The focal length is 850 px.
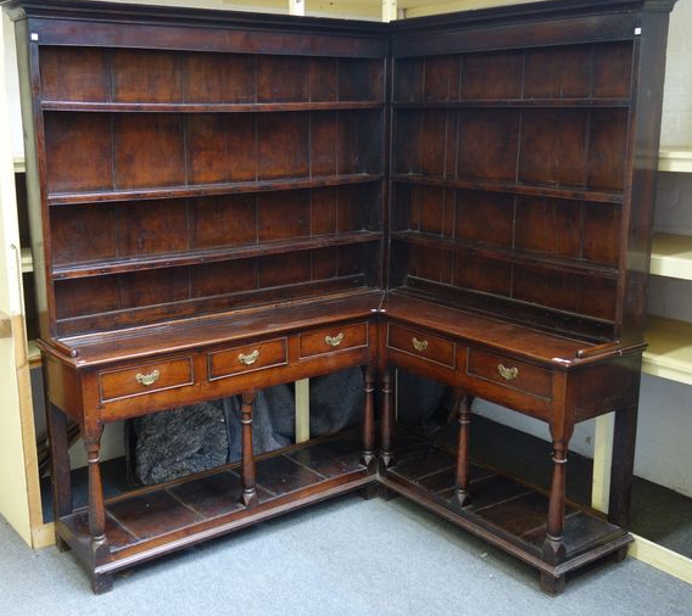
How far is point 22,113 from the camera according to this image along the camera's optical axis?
270 centimetres

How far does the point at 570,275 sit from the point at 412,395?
4.09 feet

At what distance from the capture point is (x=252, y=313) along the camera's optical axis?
3.23m

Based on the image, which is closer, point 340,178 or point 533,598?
point 533,598

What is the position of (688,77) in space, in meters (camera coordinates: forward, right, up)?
(3.11, 1.25, 0.84)

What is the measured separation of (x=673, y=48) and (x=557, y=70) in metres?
0.56

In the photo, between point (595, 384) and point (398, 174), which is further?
point (398, 174)

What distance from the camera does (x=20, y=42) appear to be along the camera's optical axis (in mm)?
2668

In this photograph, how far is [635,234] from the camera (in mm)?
2672

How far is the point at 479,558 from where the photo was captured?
2.97 metres

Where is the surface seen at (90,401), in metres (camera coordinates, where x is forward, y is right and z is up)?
(2.64, -0.79, -0.29)

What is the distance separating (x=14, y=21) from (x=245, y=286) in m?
1.24

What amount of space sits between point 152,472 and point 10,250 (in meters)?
1.13

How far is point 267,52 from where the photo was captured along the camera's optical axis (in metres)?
3.07

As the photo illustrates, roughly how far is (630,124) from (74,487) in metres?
2.51

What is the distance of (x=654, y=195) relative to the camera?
2.72 meters

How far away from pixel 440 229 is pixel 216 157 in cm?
94

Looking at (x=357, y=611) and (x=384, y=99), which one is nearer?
(x=357, y=611)

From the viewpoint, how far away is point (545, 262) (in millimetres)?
2949

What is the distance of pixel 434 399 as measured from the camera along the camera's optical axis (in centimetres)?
405

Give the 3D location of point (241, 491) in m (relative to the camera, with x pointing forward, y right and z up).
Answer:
(3.20, -0.39, -0.69)
